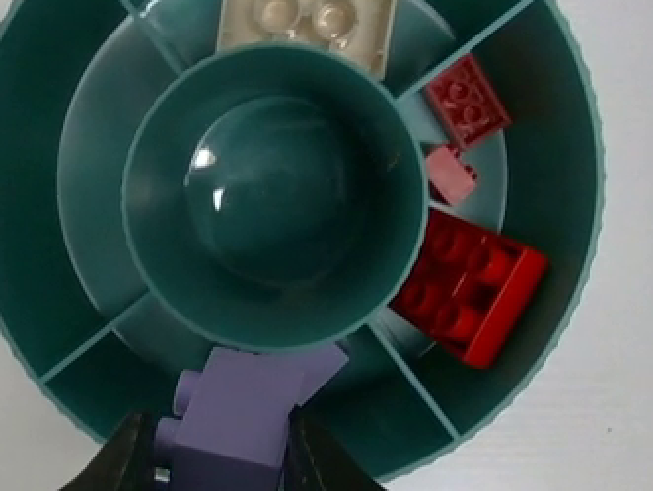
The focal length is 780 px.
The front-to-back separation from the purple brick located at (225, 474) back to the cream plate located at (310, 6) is 0.096 m.
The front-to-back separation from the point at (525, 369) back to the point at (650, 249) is 0.094 m.
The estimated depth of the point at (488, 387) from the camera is 0.196 m.
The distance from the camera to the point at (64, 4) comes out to 0.197 m.
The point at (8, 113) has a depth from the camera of 0.197 m.
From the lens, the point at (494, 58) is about 0.225 m away.
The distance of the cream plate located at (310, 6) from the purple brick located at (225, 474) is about 0.143 m.
